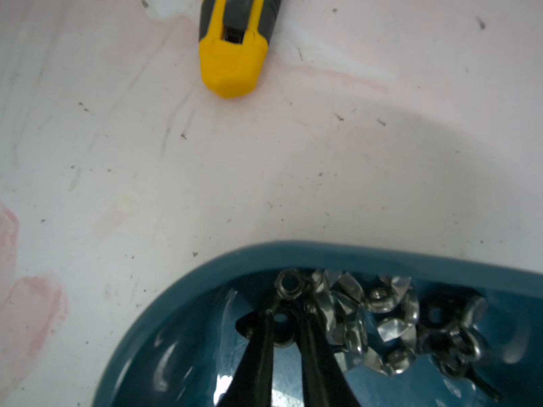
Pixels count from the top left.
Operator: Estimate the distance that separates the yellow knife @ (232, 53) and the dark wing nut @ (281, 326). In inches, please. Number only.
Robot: 4.7
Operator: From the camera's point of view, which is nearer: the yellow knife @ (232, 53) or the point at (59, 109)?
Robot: yellow knife @ (232, 53)
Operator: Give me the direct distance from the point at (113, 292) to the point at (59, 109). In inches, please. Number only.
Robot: 3.7
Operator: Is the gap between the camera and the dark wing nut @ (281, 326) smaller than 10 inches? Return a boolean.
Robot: True
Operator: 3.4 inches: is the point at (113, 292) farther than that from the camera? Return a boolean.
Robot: True
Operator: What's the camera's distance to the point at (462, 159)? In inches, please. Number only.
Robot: 4.5
